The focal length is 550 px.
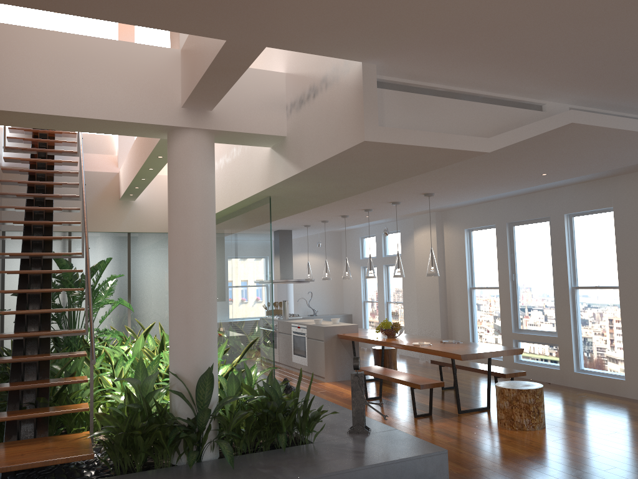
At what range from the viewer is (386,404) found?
6725mm

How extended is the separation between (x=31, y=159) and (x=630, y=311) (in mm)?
7267

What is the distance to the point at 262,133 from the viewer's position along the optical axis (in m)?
3.96

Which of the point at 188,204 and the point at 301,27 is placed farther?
the point at 188,204

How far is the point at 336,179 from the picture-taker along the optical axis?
4142mm

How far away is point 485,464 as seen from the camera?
4.46 meters

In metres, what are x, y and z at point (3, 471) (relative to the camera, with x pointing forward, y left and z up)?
(3.08, 1.76, -1.29)

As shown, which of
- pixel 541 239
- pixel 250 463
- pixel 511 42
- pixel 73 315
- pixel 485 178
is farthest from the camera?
pixel 541 239

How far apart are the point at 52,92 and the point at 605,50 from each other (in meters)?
3.21

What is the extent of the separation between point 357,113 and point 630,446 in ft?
12.9

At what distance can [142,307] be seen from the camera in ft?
25.3

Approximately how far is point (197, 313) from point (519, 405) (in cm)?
347

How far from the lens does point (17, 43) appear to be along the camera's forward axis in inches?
131

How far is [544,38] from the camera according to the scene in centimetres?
281

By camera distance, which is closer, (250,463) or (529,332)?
(250,463)

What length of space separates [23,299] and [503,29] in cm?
423

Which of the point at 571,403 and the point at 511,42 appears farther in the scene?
the point at 571,403

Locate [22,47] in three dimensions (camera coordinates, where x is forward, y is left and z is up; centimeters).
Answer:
(334, 179, 116)

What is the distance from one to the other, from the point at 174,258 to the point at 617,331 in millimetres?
5777

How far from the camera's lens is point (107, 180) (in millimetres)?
7551

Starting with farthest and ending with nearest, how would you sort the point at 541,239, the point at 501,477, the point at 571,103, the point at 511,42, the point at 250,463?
the point at 541,239
the point at 501,477
the point at 571,103
the point at 250,463
the point at 511,42

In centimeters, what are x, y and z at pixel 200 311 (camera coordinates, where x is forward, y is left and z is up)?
(369, 79, -48)

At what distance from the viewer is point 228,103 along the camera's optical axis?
3869 mm
